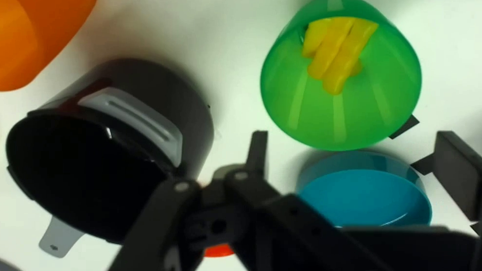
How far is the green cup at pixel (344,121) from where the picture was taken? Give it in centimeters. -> ~21.0 centimeters.
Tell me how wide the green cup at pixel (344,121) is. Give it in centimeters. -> ~7.8 centimeters.
